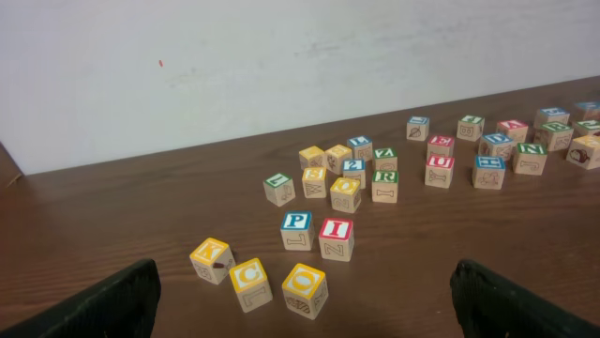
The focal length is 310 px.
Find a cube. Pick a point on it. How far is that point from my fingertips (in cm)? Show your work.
Where the fingertips would meet: pixel (299, 277), depth ≈ 9.5 cm
Cube: pixel (305, 283), depth ≈ 26.2 cm
Forward = object depth − fingertip depth = 26.2 − 9.5 = 16.7 cm
Right of the fingertips ≈ 0.4 cm
Down from the fingertips ≈ 6.4 cm
Distance = √(forward² + right² + down²) = √(16.7² + 0.4² + 6.4²) = 17.9 cm
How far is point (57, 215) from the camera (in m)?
0.473
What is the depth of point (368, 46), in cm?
56.3
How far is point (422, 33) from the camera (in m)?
0.560
